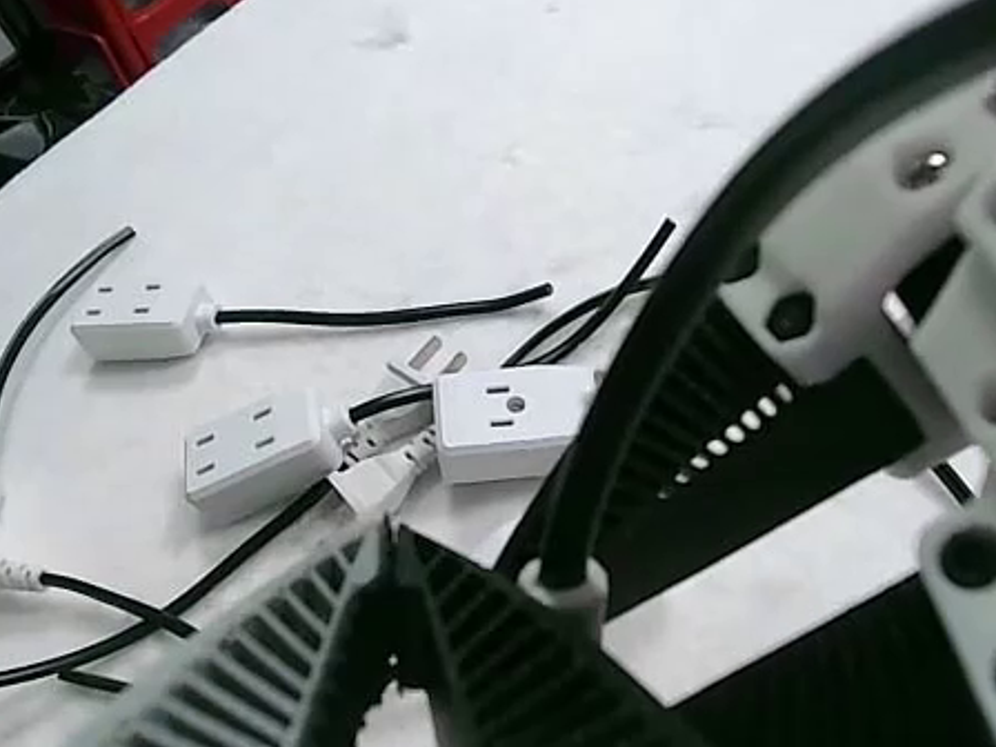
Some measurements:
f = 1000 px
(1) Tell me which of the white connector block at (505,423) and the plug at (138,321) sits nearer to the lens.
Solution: white connector block
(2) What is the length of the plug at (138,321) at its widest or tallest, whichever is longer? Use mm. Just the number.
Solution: 55
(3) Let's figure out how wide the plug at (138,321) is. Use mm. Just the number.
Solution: 31
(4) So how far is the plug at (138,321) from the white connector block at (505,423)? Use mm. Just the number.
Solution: 159
